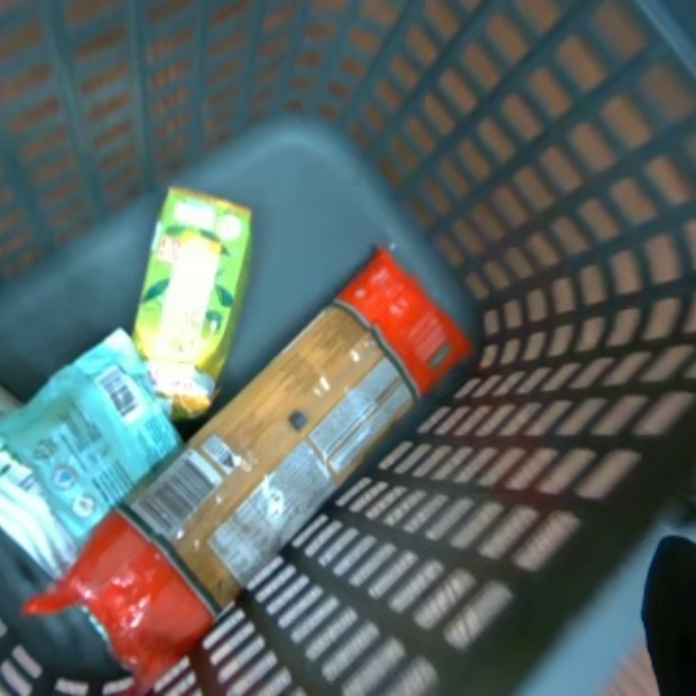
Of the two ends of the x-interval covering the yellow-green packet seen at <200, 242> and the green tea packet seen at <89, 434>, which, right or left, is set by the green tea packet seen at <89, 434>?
left

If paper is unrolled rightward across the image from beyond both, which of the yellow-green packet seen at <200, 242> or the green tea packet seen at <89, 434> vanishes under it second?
the yellow-green packet

